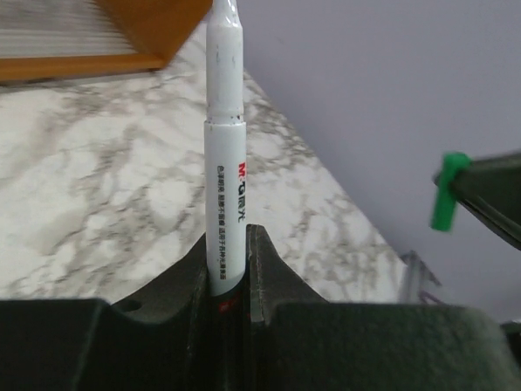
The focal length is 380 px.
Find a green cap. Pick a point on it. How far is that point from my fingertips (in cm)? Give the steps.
Where the fingertips would meet: at (233, 233), depth ≈ 14.9 cm
Green cap: at (455, 161), depth ≈ 19.1 cm
Forward = object depth - fingertip depth = 19.1 - 14.9 = 4.2 cm
Right of the fingertips ≈ 11.1 cm
Down from the fingertips ≈ -3.1 cm
Distance = sqrt(forward^2 + right^2 + down^2) = sqrt(4.2^2 + 11.1^2 + (-3.1)^2) = 12.3 cm
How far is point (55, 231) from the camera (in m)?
0.290
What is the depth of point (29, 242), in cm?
27.2
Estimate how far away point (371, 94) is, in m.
0.680
